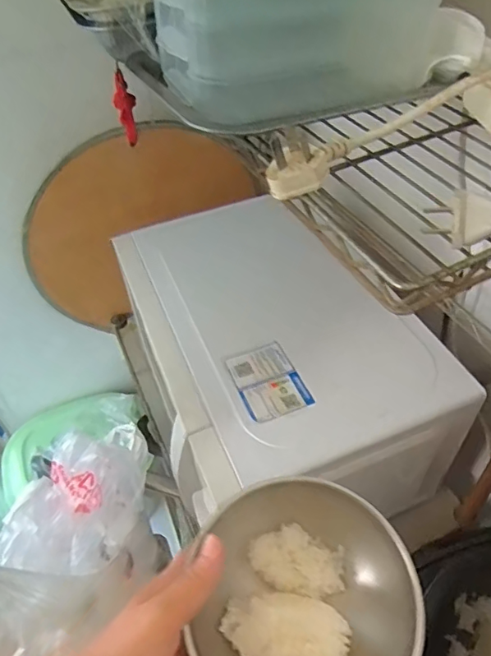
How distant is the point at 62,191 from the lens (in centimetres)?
76.3

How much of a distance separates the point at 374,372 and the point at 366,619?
0.837ft

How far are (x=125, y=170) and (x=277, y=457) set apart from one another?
52.6 cm

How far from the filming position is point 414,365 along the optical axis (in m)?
0.55

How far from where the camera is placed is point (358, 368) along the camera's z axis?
0.55m

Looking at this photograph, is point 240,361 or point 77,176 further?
point 77,176

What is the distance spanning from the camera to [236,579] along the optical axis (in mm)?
354

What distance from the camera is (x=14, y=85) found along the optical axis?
1.12 metres

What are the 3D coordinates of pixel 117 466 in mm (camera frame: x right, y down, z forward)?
(-158, 171, 627)

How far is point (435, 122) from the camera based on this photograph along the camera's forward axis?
1.302 ft

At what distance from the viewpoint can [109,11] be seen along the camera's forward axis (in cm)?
43.0

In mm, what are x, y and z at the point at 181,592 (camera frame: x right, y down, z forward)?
(-37, 154, 296)

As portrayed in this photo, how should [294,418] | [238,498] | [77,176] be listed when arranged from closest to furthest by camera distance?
[238,498] → [294,418] → [77,176]

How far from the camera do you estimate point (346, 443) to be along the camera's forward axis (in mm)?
485

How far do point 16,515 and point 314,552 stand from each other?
0.39m

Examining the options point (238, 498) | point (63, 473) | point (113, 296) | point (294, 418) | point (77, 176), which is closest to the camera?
point (238, 498)

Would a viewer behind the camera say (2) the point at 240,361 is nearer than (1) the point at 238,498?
No

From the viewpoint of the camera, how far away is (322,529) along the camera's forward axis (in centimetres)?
37.6

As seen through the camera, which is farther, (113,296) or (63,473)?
(113,296)

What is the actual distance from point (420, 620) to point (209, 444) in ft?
0.80

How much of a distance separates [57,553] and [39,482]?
18.2 centimetres

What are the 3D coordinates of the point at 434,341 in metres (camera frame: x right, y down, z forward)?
(0.211, 0.015, 0.566)

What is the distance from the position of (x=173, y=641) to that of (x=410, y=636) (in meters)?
0.14
